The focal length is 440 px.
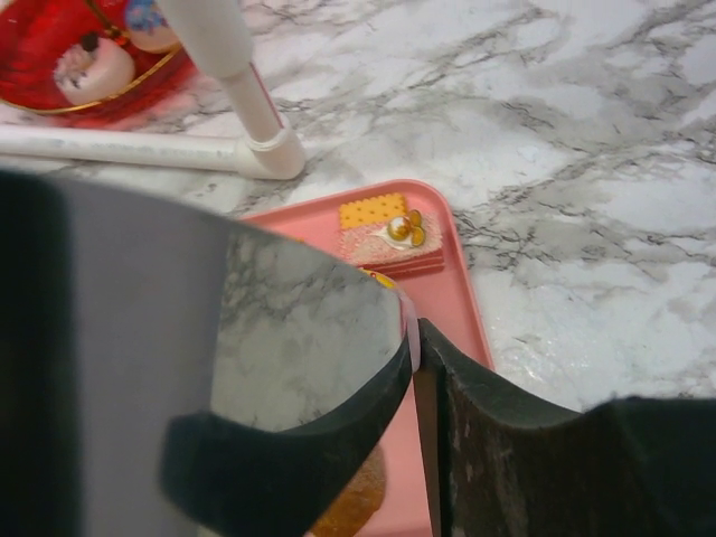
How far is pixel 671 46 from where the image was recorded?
320 mm

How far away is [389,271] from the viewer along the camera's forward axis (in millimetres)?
277

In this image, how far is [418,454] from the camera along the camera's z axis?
0.832 feet

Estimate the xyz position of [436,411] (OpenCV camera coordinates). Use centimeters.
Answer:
(1.8, 3.4, 10.5)

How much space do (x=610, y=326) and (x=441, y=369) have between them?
0.674 feet

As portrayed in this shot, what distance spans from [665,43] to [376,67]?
218mm

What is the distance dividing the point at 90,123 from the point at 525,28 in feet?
1.280

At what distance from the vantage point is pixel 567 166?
303 millimetres

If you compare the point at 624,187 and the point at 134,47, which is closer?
the point at 624,187

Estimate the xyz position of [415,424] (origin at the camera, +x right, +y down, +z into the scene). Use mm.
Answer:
(32, 90, 259)

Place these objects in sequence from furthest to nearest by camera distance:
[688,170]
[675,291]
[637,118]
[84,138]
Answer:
[84,138]
[637,118]
[688,170]
[675,291]

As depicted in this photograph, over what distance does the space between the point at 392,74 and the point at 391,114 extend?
0.041 metres

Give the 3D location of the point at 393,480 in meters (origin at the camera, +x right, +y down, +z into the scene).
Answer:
(0.018, 0.120, 0.251)

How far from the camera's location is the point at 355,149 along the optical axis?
1.116 feet

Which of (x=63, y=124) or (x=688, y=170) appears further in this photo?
(x=63, y=124)

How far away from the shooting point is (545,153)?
30.9 cm

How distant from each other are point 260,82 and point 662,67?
288 mm

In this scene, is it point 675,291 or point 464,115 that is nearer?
point 675,291

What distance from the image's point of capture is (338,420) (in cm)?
8.2

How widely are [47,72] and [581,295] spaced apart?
0.533 m

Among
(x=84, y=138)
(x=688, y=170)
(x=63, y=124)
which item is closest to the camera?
(x=688, y=170)

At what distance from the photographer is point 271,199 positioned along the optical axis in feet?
1.110

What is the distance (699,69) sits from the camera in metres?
0.310
